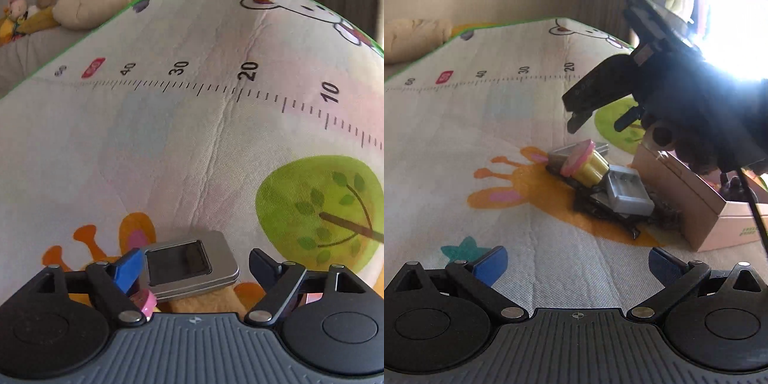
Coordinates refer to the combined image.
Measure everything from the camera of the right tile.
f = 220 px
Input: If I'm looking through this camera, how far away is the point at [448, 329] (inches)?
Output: ~1.9in
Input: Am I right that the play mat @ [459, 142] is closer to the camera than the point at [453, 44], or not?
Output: yep
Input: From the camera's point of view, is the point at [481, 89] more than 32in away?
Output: nope
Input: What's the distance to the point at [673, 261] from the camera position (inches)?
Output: ~4.1in
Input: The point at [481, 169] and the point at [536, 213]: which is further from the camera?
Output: the point at [481, 169]
